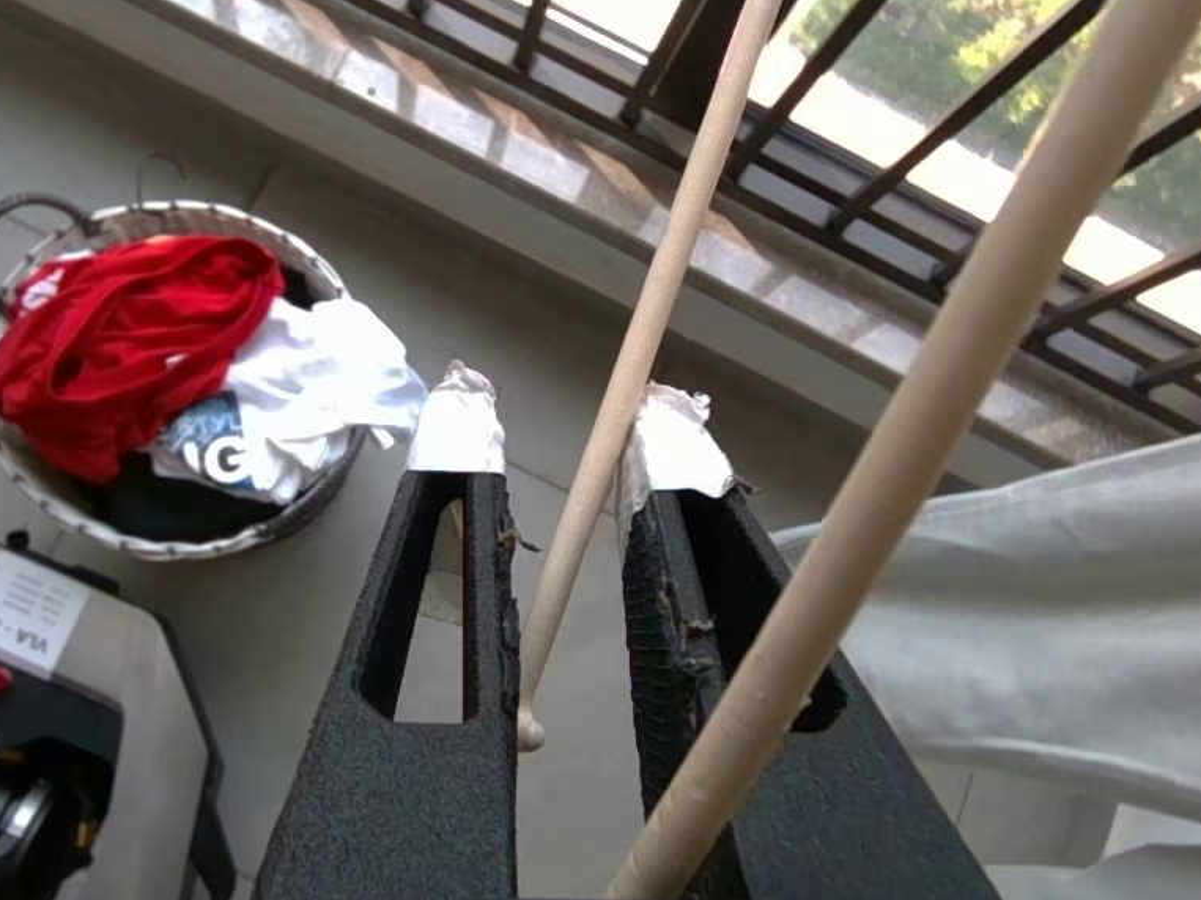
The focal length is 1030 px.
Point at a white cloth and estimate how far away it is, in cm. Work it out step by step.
Pixel: (318, 381)
Edges: (234, 494), (381, 322)
Size in the image = √((381 - 234)² + (494 - 322)²) = 226 px
Actual size ≈ 21.9 cm
Distance = focal length · actual size / size in the image = 1030 · 21.9 / 226 = 99.8 cm
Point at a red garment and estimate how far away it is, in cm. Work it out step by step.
Pixel: (136, 318)
Edges: (23, 433), (218, 238)
Size in the image = √((218 - 23)² + (433 - 238)²) = 276 px
Actual size ≈ 25.4 cm
Distance = focal length · actual size / size in the image = 1030 · 25.4 / 276 = 94.8 cm
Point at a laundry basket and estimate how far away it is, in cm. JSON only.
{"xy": [123, 224], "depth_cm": 103.5}
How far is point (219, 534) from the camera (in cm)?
99.7
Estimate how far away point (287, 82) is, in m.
1.208
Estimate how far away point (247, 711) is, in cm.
128.0
